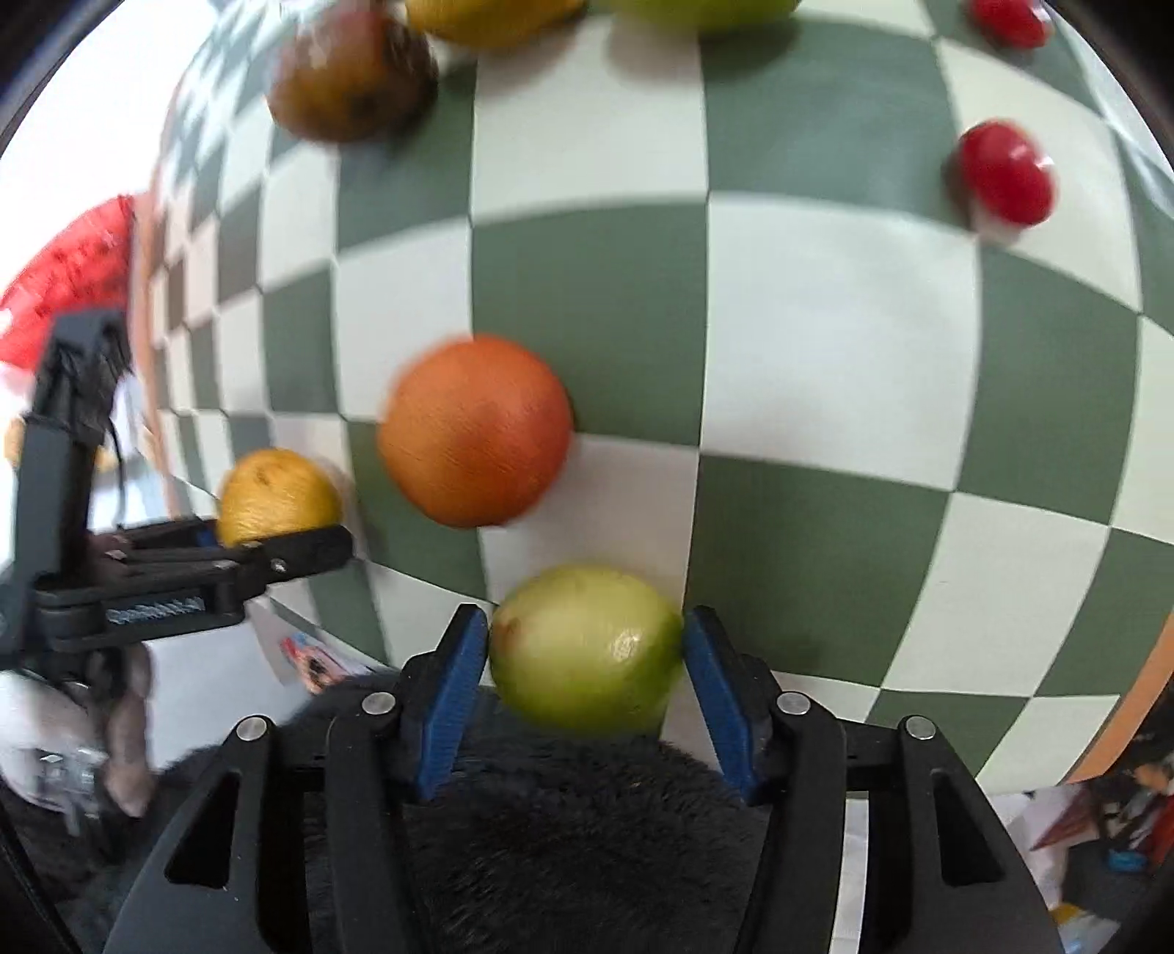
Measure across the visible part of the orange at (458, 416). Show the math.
Real size ≈ 4.9 cm
Edge pixels: (405, 372), (546, 489)
Apparent size = √((546 - 405)² + (489 - 372)²) = 183 px
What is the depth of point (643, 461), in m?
0.130
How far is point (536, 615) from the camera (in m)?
0.107
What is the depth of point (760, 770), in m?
0.061
